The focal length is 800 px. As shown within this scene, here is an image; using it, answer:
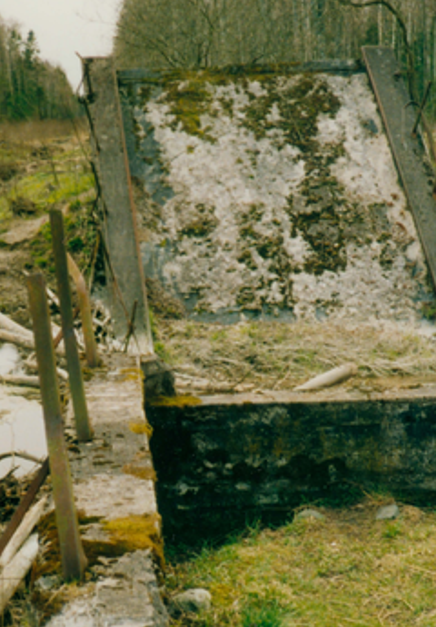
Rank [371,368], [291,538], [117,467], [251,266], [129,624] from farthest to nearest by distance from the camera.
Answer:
[251,266]
[371,368]
[291,538]
[117,467]
[129,624]

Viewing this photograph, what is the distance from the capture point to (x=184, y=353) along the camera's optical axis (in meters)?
7.25

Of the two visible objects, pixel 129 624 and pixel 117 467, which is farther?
pixel 117 467

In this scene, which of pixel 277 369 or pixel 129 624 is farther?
pixel 277 369

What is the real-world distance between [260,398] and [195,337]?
2.32 meters

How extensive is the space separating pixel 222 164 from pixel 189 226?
0.97 m

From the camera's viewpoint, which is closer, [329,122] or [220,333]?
[220,333]

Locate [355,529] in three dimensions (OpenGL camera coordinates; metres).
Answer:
(0.87, -1.38, -4.97)

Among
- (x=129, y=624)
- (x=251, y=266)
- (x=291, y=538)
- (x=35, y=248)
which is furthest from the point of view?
(x=35, y=248)

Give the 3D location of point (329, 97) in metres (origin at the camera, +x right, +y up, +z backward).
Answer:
(1.36, 2.61, -9.77)

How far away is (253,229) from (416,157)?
6.93 feet

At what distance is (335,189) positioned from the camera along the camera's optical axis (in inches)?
351

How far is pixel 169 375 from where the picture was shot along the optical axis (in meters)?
5.66

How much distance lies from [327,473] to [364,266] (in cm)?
344

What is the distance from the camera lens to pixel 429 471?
5.38 meters

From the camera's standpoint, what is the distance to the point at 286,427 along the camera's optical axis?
17.5 ft

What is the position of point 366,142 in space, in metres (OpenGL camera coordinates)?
(1.72, 1.97, -9.28)

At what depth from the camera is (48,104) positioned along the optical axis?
3306cm

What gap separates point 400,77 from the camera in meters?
9.72

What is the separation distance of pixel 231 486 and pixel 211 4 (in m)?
19.9

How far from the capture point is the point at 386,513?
5148mm

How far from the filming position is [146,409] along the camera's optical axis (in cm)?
525

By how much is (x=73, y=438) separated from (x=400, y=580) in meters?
1.89
